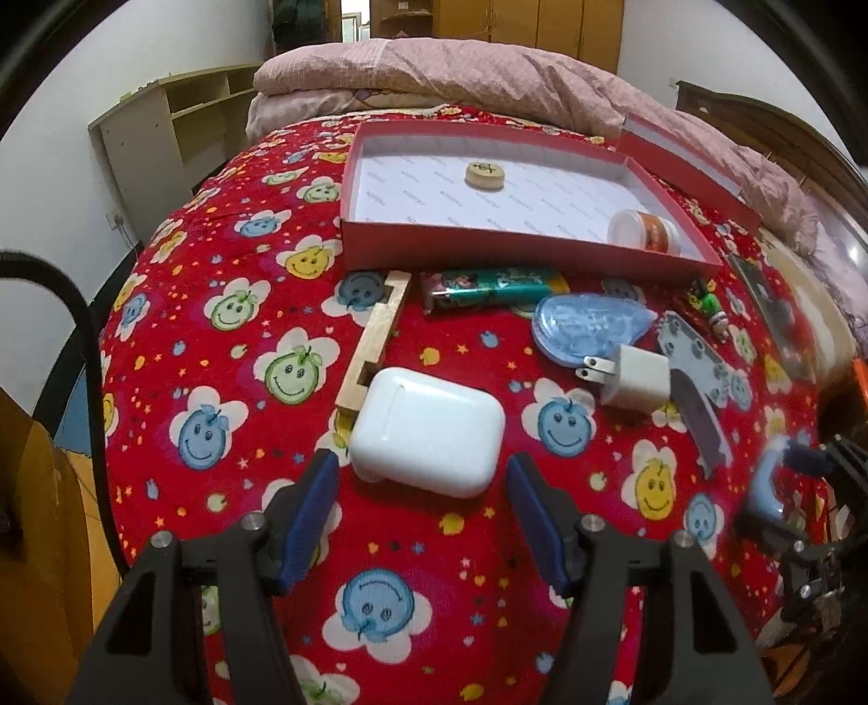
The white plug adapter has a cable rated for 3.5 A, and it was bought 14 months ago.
### What's the range from the camera to the small orange-labelled bottle @ [645, 230]?
Approximately 0.159 m.

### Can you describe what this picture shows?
A gripper's two fingers are on either side of a glossy white case on a red, smiley-flower bedspread, with assorted small objects and a shallow red-sided box beyond it.

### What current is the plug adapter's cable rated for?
3.5 A

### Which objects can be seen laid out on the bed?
White case, notched wooden piece, teal packet, blue translucent item, plug adapter, grey pieces, small figure, red-sided box, round wooden piece, small tub

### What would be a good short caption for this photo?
Gripper reaching toward a white case on a bed

